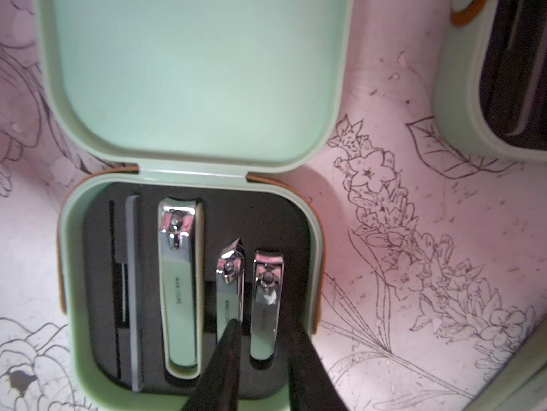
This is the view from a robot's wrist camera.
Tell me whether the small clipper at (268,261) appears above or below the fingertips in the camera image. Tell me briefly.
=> The small clipper at (268,261) appears above the fingertips in the camera image.
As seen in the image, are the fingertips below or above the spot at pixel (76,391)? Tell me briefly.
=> The fingertips appear above the spot at pixel (76,391) in the image.
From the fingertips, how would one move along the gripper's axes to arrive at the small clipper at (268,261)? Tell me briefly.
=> It needs 0.1 cm to the right, 2.0 cm up and 1.7 cm forward.
